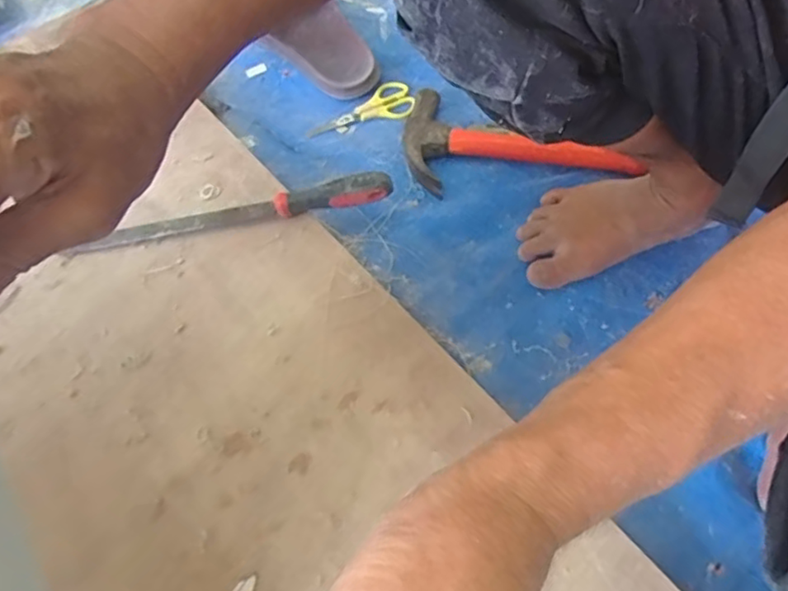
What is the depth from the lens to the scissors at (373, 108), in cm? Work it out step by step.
Opposite edges: (310, 132), (411, 112)
Actual span parallel to the image plane ≈ 11.5 cm
Span in the image = √((411 − 310)² + (132 − 112)²) = 103 px
Focal length ≈ 610 px
Depth = focal length × actual span ÷ span in the image = 610 × 11.5 ÷ 103 = 68.1 cm
